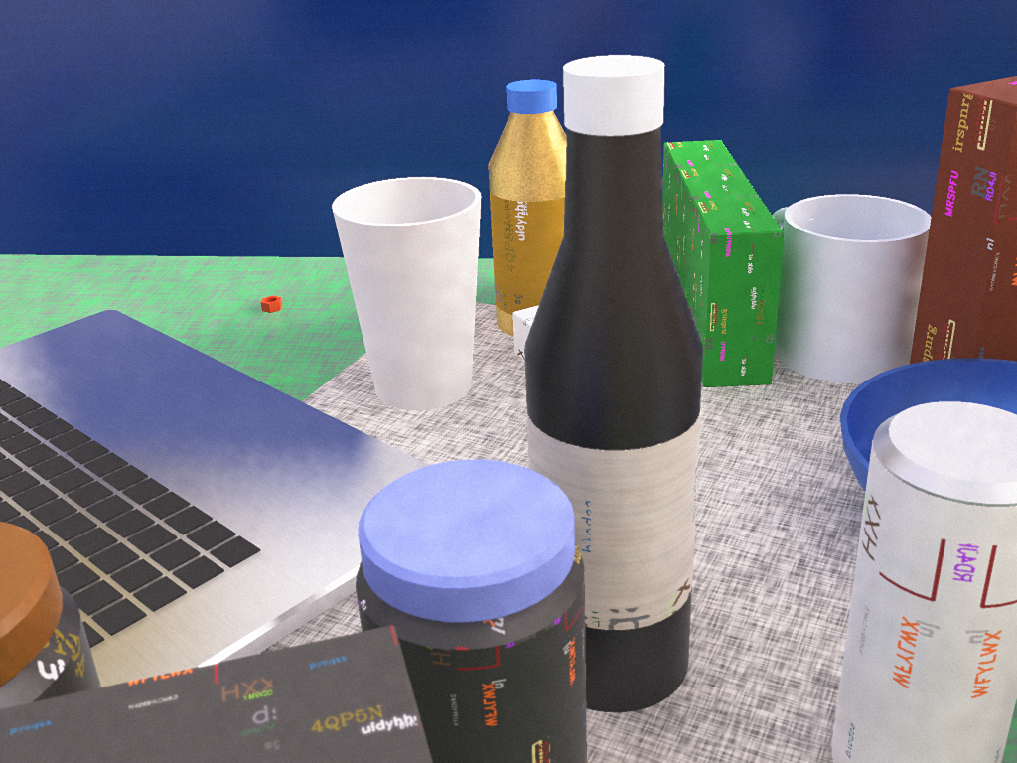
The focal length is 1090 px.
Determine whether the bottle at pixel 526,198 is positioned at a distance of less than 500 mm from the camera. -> no
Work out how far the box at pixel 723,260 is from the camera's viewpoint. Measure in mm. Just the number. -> 586
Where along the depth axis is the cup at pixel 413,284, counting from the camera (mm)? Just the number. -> 570
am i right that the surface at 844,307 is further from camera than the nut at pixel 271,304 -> no
